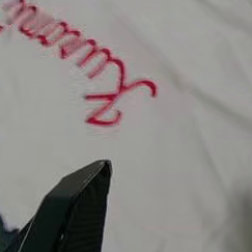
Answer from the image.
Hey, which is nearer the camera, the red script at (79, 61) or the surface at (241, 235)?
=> surface at (241, 235)
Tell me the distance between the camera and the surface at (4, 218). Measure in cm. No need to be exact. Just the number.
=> 25
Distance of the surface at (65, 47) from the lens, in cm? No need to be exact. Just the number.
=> 29
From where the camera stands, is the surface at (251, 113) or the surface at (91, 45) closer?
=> surface at (251, 113)
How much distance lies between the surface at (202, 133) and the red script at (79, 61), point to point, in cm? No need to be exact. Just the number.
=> 10
